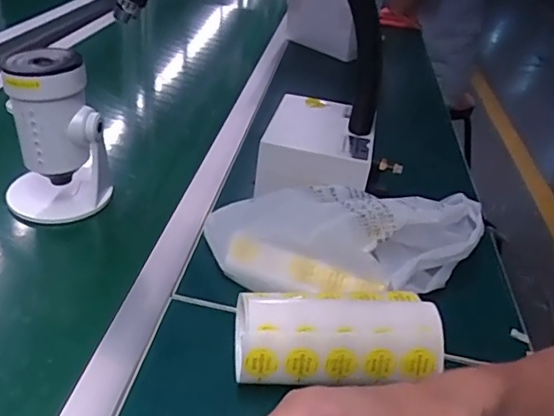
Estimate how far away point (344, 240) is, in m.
0.518
